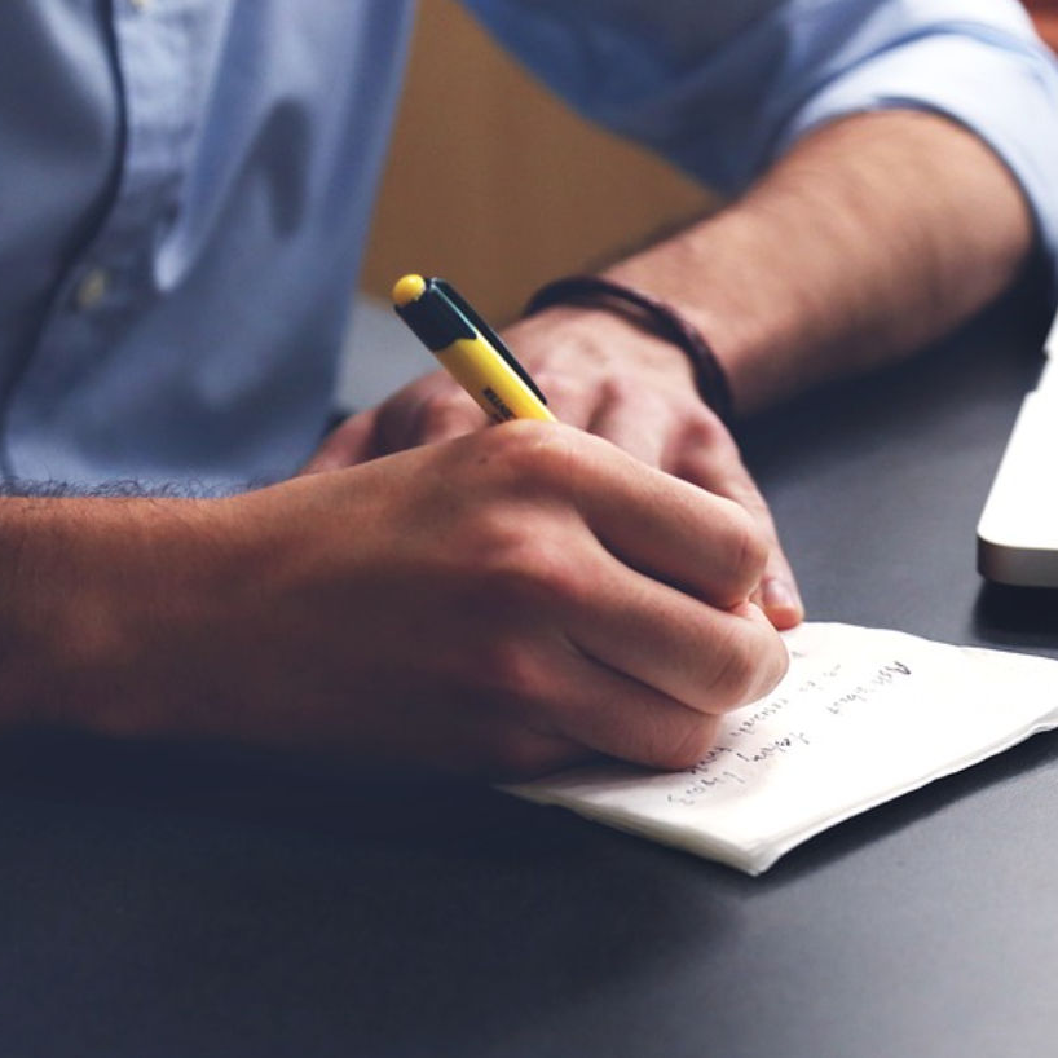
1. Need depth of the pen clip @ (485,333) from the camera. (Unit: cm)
About 71.2 cm.
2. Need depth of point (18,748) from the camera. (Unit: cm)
About 70.3 cm.
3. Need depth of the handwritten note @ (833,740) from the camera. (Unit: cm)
About 68.6 cm.
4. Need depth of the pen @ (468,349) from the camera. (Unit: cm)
About 70.6 cm.
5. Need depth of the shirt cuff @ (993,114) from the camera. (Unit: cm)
About 105.7 cm.
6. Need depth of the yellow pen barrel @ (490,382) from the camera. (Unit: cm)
About 71.2 cm.
